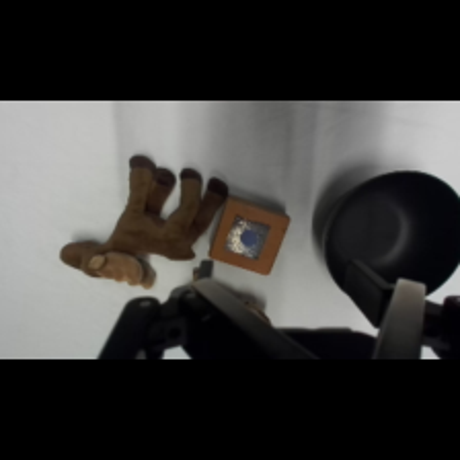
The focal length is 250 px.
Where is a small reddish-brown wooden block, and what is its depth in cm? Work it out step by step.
Position in the image: (276, 224)
Opposite edges: (220, 226), (281, 247)
Span in the image = √((281 − 220)² + (247 − 226)²) = 65 px
Actual span ≈ 8.9 cm
Depth = focal length × actual span ÷ span in the image = 250 × 8.9 ÷ 65 = 34.2 cm
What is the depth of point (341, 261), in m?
0.38
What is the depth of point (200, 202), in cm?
34.2
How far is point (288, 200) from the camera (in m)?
0.37
